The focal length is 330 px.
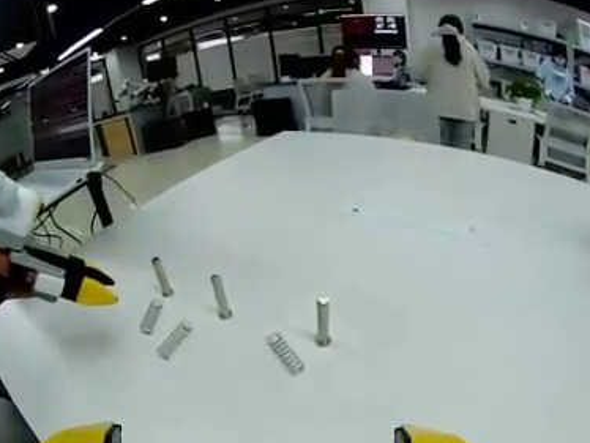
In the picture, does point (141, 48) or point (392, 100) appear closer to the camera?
point (392, 100)

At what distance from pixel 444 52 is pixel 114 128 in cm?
457.5

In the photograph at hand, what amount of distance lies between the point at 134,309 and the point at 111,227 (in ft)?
1.112

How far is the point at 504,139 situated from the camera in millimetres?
2359

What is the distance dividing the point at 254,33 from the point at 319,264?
20.743 ft

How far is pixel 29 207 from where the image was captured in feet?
0.850

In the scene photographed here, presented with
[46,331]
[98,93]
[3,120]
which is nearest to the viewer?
[46,331]

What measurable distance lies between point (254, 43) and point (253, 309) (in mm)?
6348

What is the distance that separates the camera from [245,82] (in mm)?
5332

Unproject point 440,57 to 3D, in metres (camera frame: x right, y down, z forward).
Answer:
(1.100, -1.260, 2.116)

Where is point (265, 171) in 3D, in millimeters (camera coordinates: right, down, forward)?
(-73, -133, 867)

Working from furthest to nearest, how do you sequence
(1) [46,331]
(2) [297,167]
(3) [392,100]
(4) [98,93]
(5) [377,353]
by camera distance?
(4) [98,93], (3) [392,100], (2) [297,167], (1) [46,331], (5) [377,353]

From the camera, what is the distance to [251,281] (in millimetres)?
442

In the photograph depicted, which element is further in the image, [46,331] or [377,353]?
[46,331]

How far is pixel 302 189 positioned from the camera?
72.6 centimetres

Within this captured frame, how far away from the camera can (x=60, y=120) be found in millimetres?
571

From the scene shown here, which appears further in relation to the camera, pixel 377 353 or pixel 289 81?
pixel 289 81

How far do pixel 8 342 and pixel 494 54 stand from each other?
5420 millimetres

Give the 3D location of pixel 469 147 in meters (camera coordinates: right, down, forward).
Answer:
(1.423, -0.658, 2.438)

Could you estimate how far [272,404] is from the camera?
0.269m

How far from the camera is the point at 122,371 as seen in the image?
306 millimetres

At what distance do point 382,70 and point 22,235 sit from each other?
3.498m

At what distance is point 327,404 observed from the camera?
26.6 centimetres
